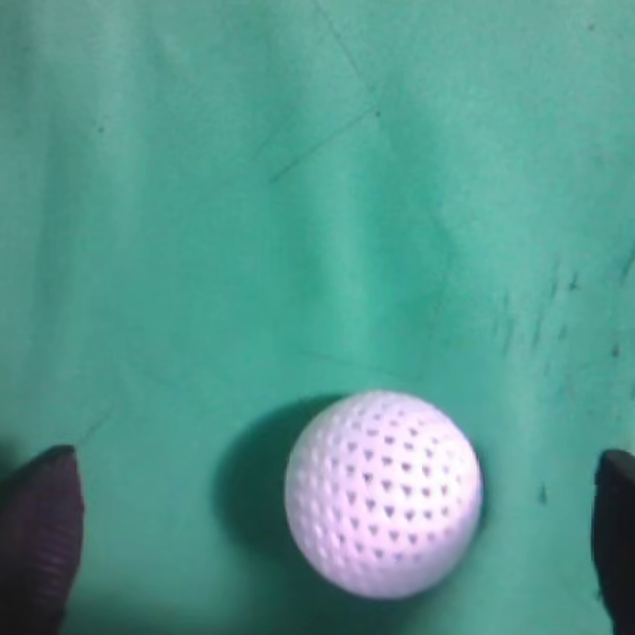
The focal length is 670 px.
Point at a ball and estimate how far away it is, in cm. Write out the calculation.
Location: (383, 484)
Endpoints: (383, 392), (383, 598)
Size in pixels = 598 - 392 = 206 px
Real size: about 4.2 cm
Depth = focal length * real size / size in pixels = 670 * 4.2 / 206 = 13.7 cm
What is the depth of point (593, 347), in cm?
15.6
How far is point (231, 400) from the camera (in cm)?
16.3
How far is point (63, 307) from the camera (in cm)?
16.2
